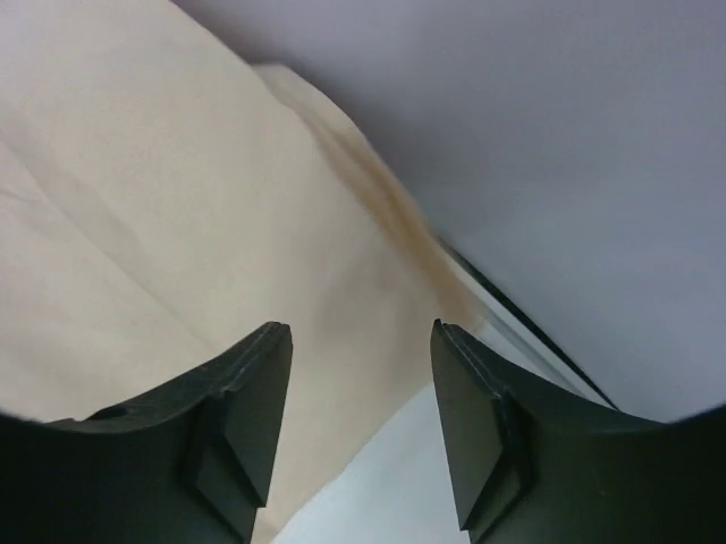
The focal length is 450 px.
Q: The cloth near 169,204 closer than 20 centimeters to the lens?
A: No.
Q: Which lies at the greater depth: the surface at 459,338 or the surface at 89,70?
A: The surface at 89,70 is further away.
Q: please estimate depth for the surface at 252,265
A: Approximately 31.1 centimeters.
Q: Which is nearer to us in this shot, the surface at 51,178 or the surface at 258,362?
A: Closer: the surface at 258,362
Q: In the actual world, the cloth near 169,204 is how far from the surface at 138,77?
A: Looks like 9.0 centimeters.
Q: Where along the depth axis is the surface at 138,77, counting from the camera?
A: The surface at 138,77 sits about 30.2 centimeters away.
